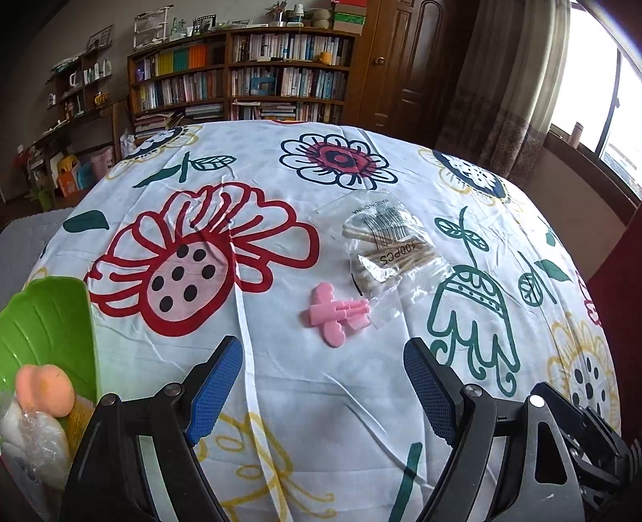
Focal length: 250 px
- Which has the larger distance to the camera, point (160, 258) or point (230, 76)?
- Point (230, 76).
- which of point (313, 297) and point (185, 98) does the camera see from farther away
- Point (185, 98).
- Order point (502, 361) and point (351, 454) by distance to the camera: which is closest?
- Point (351, 454).
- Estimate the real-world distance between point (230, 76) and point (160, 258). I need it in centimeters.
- 169 centimetres.
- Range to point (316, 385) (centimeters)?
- 13 centimetres.
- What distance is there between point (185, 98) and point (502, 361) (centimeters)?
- 202 centimetres.
